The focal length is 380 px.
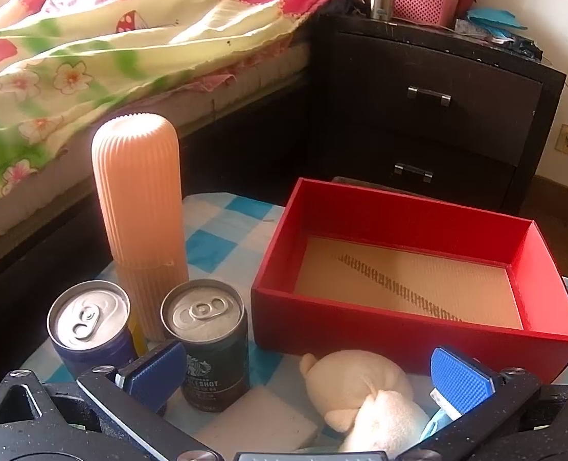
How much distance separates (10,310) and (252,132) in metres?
0.498

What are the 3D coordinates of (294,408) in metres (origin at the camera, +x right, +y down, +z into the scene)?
(0.006, 0.123, 0.245)

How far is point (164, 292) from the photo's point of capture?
263 mm

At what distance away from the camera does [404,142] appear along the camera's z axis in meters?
0.789

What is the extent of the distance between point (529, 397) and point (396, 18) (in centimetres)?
91.9

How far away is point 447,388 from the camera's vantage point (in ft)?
0.362

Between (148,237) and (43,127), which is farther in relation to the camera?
(43,127)

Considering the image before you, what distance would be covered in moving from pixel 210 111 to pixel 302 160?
0.396 m

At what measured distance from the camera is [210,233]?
0.432 meters

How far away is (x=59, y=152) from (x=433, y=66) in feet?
2.188

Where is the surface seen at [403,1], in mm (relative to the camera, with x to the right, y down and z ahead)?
(273, -561, 771)

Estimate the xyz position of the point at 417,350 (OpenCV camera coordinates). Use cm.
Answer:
(10.2, 9.2, 27.2)

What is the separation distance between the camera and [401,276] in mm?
385

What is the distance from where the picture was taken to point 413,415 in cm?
20.2

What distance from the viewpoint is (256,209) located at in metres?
0.479

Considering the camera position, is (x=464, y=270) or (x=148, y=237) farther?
(x=464, y=270)

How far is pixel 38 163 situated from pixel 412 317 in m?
0.338

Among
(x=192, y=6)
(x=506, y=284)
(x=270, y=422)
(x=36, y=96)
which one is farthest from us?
(x=192, y=6)

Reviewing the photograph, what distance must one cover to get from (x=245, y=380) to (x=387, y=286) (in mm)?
185

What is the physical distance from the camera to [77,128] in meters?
0.322

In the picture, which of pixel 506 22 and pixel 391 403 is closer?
pixel 391 403

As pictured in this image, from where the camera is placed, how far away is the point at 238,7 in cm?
64.9

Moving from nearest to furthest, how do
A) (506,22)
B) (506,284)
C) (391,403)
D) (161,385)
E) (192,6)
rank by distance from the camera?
(161,385)
(391,403)
(506,284)
(192,6)
(506,22)
